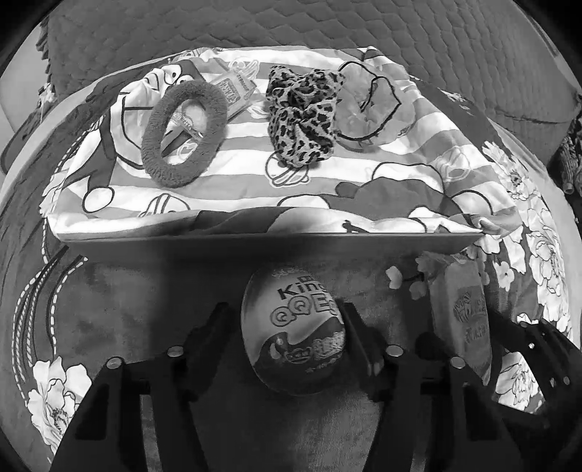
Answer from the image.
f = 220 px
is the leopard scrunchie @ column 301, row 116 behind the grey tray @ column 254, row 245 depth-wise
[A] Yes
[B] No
A
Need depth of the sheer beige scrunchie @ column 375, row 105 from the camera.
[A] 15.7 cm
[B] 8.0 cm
A
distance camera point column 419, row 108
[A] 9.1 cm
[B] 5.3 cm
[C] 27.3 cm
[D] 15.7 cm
D
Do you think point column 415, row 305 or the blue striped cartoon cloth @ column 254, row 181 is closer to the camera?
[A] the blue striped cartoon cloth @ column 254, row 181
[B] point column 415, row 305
B
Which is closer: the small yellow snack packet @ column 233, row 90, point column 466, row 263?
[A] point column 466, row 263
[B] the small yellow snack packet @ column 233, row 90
A
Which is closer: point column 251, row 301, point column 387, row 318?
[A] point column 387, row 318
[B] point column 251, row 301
B
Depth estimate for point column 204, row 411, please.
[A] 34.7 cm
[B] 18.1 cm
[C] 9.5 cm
C
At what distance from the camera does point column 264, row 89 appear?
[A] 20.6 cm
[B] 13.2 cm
A
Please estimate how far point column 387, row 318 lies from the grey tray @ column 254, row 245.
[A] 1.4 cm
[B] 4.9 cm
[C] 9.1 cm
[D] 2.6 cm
C
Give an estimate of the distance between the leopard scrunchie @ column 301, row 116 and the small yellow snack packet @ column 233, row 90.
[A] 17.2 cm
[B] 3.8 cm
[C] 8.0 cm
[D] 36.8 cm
C
